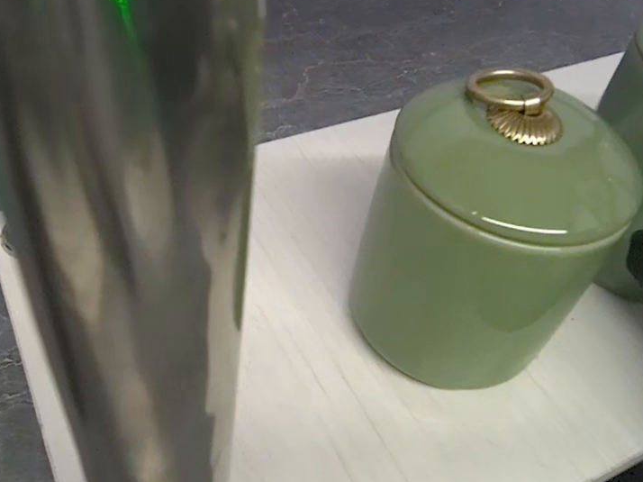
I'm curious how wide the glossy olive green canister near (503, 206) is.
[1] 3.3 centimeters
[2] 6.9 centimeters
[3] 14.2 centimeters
2
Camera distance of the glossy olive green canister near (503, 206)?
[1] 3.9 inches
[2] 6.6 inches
2
